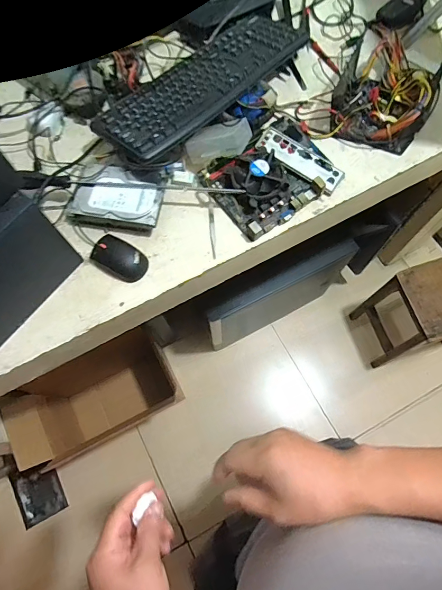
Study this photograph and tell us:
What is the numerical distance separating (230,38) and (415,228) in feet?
2.761

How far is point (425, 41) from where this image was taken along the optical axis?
2.559ft

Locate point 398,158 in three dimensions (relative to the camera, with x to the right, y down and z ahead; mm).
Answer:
(317, -244, 671)

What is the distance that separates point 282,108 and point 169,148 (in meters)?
0.253

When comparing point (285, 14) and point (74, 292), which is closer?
point (74, 292)

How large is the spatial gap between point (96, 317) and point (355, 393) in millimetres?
1058

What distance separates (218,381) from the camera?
4.551 ft

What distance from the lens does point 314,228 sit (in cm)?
80.9

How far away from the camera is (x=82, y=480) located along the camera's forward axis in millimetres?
1257

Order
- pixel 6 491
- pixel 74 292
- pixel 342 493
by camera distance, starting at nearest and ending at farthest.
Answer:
pixel 342 493
pixel 74 292
pixel 6 491

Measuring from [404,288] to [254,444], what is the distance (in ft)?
2.866

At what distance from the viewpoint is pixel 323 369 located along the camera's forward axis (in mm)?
1377

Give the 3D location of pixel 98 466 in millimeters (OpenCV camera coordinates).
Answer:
(-415, 580, 1273)

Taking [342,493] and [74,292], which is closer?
[342,493]

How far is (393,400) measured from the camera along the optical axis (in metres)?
1.353

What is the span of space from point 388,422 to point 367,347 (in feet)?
0.886

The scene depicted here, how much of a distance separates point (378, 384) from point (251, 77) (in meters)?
1.122

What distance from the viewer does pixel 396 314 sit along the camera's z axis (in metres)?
1.400

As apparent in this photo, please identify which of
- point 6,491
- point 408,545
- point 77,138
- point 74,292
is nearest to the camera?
point 408,545

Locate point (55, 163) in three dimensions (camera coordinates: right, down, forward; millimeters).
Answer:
(-295, -234, 671)

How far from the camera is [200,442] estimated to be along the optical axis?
1.322 meters

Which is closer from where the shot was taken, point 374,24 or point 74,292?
point 74,292

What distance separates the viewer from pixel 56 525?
47.69 inches
